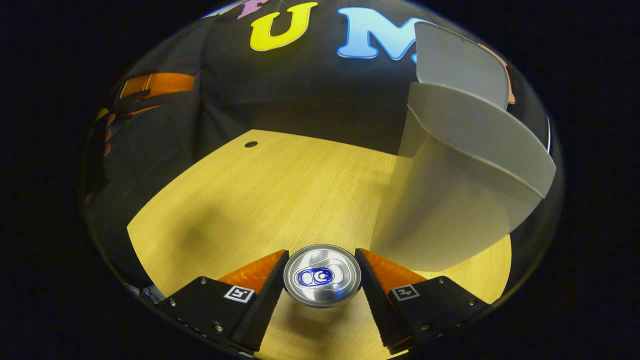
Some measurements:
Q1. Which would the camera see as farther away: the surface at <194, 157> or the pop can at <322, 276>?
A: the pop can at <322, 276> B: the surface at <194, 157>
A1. B: the surface at <194, 157>

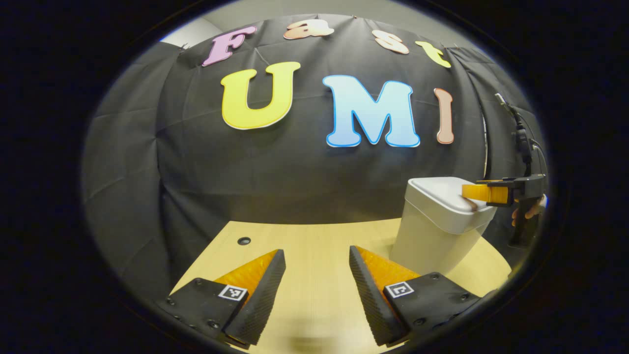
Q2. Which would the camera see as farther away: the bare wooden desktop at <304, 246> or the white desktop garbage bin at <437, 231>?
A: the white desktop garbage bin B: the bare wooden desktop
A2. B: the bare wooden desktop

